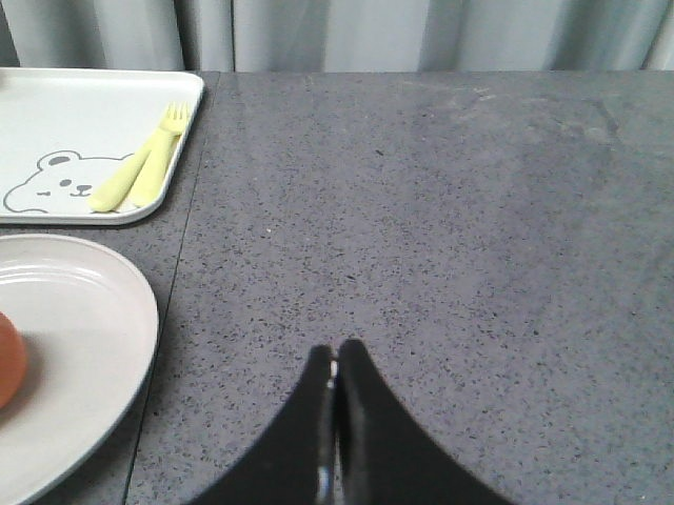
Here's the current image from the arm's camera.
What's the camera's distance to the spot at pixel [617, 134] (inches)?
~21.8in
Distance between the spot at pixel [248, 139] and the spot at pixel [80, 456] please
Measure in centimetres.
~34.2cm
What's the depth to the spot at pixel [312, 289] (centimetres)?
~36.4cm
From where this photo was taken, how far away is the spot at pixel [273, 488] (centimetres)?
~6.4cm
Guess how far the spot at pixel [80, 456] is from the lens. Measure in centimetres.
~24.2cm
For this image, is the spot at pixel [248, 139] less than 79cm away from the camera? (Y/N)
Y
